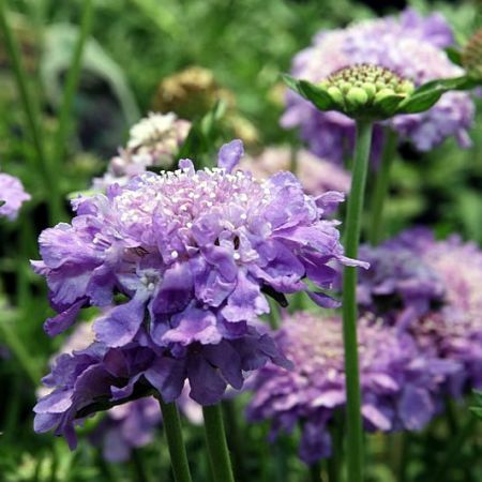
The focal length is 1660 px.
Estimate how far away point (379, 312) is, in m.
0.386
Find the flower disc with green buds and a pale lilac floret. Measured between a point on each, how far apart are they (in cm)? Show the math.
Flower disc with green buds: pixel (366, 91), depth ≈ 32.0 cm
Pale lilac floret: pixel (194, 266), depth ≈ 27.4 cm
Offset in the image plane ≈ 4.6 cm
Depth offset = 32.0 − 27.4 = 4.6 cm
Distance = √(offset in the image plane² + depth offset²) = √(4.6² + 4.6²) = 6.5 cm
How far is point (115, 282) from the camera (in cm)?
27.8
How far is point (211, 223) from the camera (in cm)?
27.8
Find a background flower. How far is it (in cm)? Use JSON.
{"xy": [325, 381], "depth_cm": 35.8}
